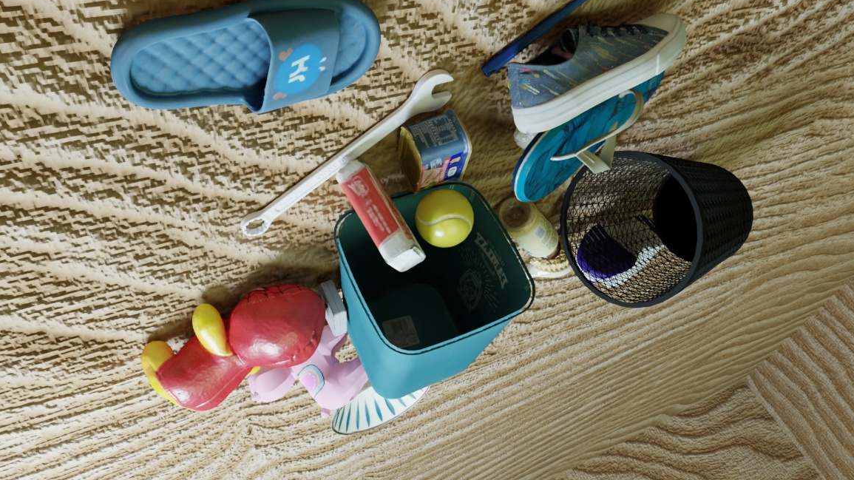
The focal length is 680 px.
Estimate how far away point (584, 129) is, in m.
0.761
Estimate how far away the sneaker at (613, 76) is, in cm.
72.4
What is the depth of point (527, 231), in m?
0.957
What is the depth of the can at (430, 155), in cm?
72.6
